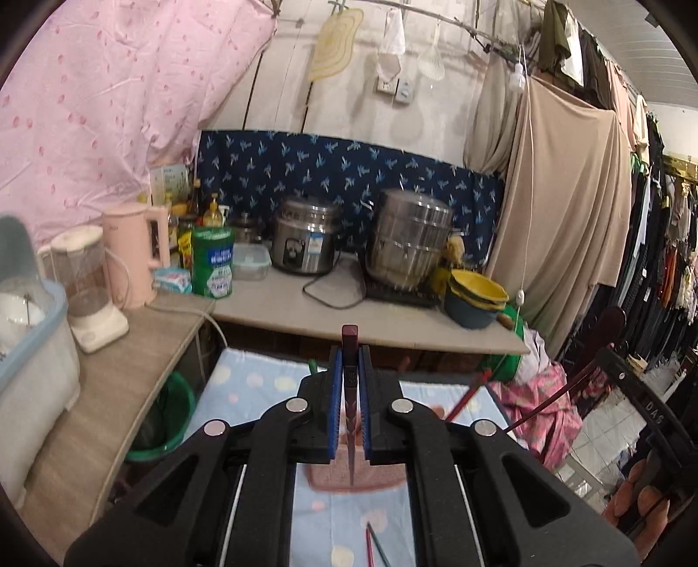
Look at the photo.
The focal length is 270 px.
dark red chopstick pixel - (350, 371)
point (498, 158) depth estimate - 105 cm
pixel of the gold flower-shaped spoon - no gold flower-shaped spoon visible
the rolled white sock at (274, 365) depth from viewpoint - rolled white sock not found
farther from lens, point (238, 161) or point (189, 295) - point (238, 161)
